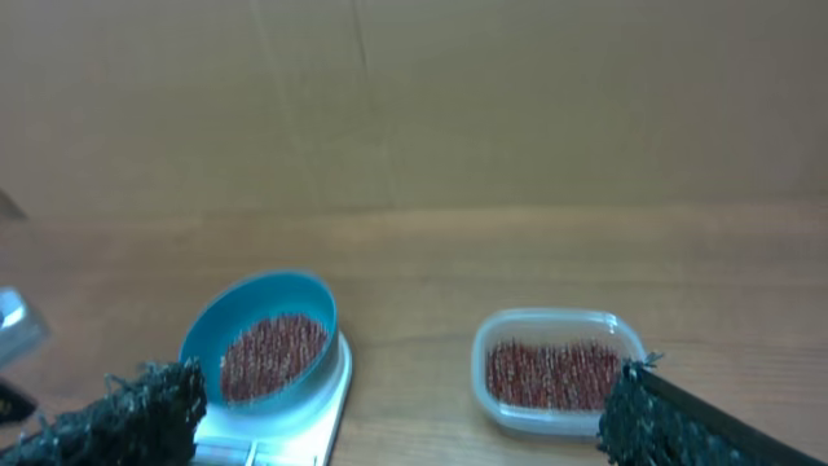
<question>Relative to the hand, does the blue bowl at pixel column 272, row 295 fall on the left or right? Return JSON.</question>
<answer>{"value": "left"}</answer>
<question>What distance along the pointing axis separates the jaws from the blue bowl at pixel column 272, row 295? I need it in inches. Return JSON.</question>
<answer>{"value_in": 14.0}</answer>
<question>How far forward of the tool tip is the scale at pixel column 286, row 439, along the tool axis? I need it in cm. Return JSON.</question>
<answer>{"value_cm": 22.7}</answer>
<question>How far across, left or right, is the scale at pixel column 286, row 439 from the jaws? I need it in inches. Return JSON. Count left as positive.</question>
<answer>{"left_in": 5.0}</answer>
